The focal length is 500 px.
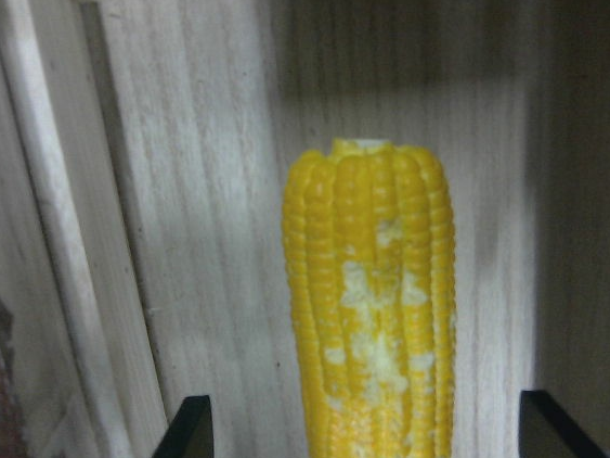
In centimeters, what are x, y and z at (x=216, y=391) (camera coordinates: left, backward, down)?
(3.3, -18.7, 6.0)

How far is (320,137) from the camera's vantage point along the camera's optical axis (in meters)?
0.166

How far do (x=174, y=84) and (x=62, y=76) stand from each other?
1.43 inches

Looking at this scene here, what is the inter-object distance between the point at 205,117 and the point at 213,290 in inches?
2.31

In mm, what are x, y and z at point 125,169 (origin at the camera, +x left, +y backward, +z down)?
(57, -161, -19)

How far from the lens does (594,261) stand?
186 millimetres

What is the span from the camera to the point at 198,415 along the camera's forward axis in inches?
5.29

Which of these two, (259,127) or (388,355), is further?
(259,127)

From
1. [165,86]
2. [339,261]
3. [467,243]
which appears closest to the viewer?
[339,261]

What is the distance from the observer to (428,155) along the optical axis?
0.392 ft

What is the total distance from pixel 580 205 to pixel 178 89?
146 millimetres

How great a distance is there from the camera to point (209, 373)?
0.185m

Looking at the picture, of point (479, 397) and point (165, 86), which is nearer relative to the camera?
point (165, 86)

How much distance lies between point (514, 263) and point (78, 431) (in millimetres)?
150

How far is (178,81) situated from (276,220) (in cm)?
5.4

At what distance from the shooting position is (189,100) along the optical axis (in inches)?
6.25

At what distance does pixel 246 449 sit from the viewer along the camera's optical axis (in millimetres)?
195

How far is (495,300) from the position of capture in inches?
7.36

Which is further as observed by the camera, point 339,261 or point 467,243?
point 467,243

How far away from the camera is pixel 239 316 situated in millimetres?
180

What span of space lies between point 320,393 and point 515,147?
108 mm

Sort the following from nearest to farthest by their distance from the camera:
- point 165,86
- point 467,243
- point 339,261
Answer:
point 339,261
point 165,86
point 467,243

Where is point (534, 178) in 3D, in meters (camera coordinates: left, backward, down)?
(-0.082, -0.176, -0.018)
